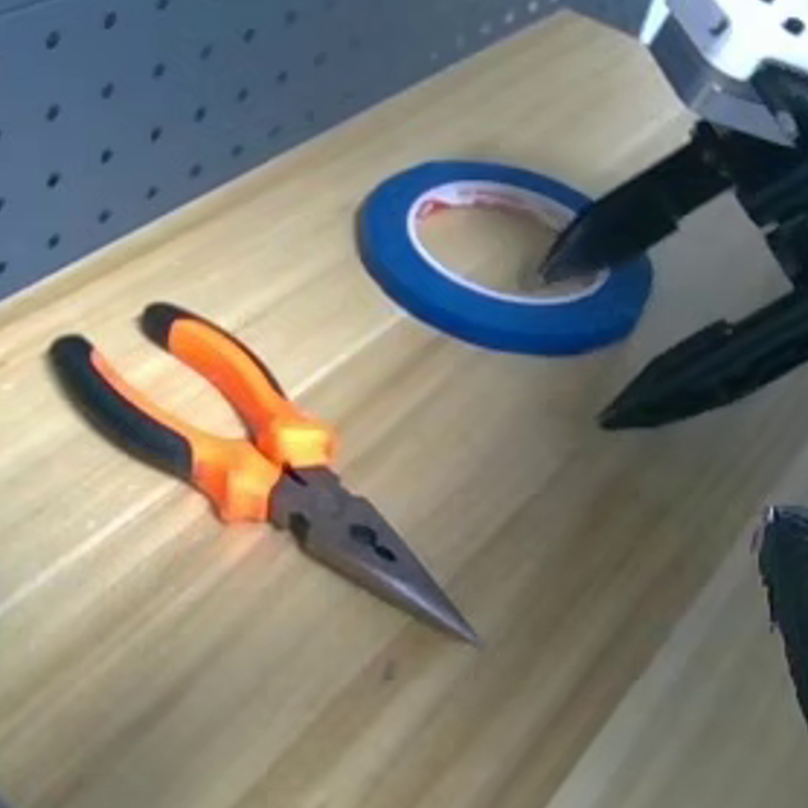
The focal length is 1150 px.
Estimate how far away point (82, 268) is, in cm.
41.6
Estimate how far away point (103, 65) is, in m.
0.372
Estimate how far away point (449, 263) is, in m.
0.446
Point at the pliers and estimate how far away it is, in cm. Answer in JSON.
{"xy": [271, 475], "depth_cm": 33.5}
